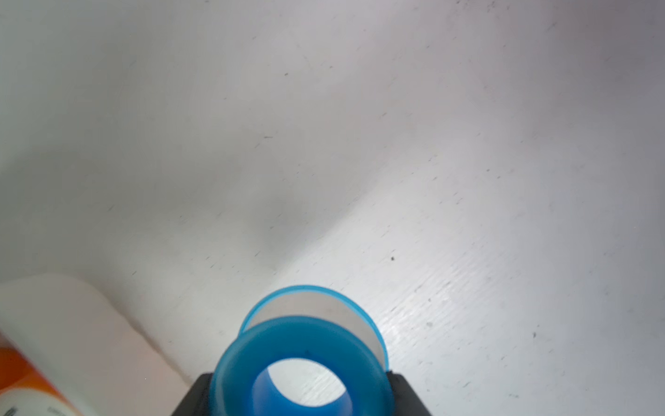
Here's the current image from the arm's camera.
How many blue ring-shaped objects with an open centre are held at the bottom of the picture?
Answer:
One
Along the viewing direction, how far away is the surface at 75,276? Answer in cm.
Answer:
18.6 centimetres
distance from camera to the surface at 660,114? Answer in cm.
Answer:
17.6 centimetres
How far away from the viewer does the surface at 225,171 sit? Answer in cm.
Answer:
17.9 centimetres
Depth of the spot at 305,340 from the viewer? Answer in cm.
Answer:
8.2 centimetres
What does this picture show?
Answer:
A blue ring-shaped object is held between dark gripper tips above a speckled pale surface, with a white and orange object in the lower left corner.
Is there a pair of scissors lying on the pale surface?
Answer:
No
